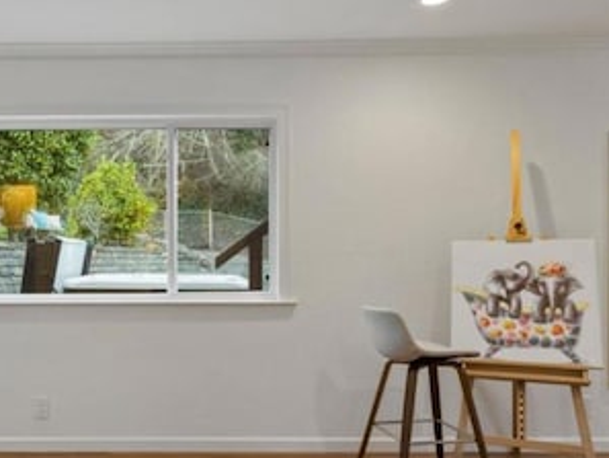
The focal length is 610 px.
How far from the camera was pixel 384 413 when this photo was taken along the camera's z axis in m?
3.52

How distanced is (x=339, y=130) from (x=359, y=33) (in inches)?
20.0

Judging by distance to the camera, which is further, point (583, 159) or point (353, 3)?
point (583, 159)

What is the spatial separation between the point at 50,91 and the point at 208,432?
6.94 feet

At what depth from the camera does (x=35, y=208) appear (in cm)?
340

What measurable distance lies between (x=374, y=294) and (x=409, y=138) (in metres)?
0.89

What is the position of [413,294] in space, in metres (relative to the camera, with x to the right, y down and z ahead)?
(0.57, 0.38, 3.61)

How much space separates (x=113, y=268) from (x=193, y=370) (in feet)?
2.50

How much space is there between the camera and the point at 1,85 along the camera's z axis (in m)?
3.25

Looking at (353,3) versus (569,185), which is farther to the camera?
(569,185)

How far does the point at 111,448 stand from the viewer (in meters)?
3.24

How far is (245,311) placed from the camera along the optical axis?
343 cm

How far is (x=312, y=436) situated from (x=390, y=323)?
104cm

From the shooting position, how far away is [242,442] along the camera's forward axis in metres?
3.38

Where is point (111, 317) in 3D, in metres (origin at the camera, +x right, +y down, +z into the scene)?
(-1.09, 0.50, 3.30)

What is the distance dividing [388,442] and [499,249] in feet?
3.96

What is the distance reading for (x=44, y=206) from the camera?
3.41 metres

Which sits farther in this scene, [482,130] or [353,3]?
[482,130]

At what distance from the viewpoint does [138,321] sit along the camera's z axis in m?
3.32

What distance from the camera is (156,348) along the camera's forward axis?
3.33m

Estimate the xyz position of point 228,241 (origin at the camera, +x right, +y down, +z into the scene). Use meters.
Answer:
(-0.46, 0.07, 3.60)
